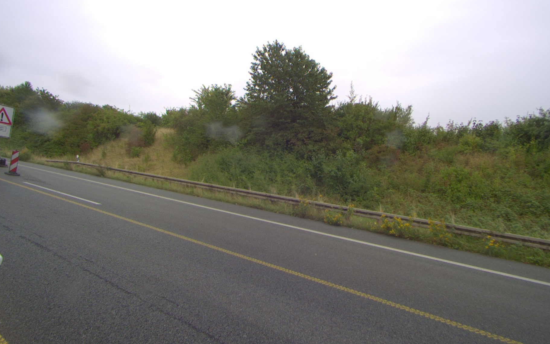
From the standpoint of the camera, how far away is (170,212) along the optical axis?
31.4 feet

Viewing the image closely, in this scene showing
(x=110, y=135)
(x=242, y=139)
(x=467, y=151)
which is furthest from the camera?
(x=110, y=135)

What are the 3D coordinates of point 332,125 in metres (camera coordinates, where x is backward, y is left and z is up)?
(-22.35, -4.32, 3.39)

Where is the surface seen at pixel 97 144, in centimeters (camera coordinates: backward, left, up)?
(-3575, 2110, 313)

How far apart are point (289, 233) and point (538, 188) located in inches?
548

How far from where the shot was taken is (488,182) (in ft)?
49.9

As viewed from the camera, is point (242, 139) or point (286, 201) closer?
point (286, 201)

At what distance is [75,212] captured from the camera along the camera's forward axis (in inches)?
299

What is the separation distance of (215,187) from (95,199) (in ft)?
23.4

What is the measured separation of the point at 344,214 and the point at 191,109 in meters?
28.8

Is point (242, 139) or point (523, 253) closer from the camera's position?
point (523, 253)

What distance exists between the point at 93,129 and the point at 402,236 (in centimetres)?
3792

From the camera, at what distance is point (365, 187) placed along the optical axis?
16.3m

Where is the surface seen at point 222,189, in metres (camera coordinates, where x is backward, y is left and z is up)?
(-16.59, 2.92, -0.96)

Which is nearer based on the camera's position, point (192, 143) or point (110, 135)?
point (192, 143)

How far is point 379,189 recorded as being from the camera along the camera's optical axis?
54.5 feet

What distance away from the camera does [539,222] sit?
1211cm

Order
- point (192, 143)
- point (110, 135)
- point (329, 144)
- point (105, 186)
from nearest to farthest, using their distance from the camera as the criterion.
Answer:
point (105, 186) → point (329, 144) → point (192, 143) → point (110, 135)

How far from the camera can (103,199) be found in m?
10.6

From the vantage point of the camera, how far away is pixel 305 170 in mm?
19033

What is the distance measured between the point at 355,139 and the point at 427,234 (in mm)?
11826

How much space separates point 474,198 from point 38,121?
54310 millimetres

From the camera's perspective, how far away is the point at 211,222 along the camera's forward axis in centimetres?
890
